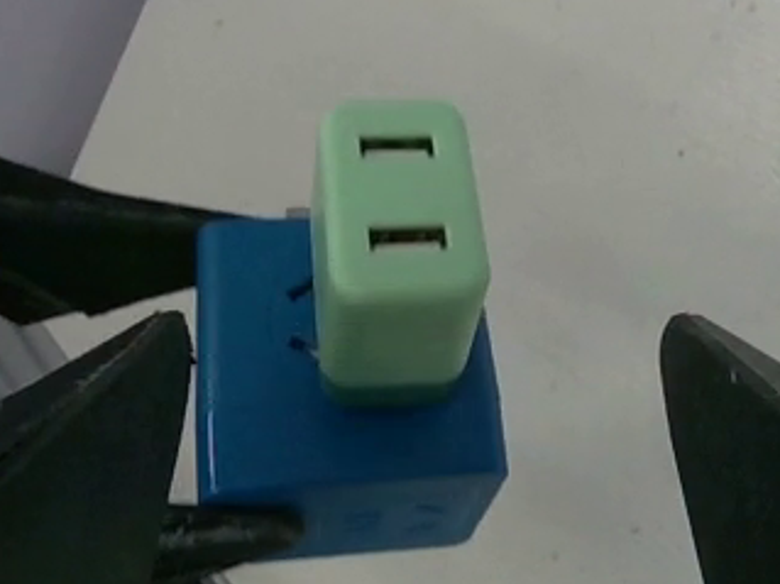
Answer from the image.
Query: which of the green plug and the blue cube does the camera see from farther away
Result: That would be the blue cube.
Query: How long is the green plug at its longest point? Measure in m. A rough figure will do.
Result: About 0.05 m.
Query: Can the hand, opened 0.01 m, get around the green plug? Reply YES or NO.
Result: NO
